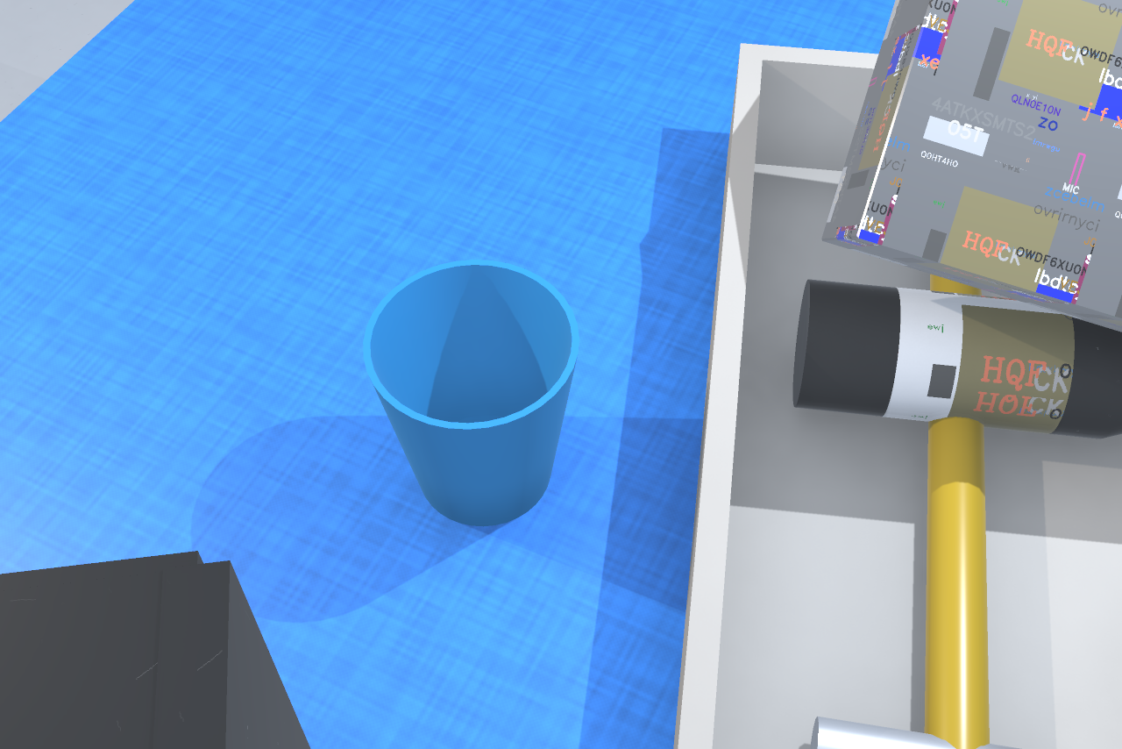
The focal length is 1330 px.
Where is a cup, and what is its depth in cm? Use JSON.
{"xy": [475, 373], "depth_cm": 61.4}
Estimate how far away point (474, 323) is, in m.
0.59
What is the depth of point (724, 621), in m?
0.57
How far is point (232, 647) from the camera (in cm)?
26.9
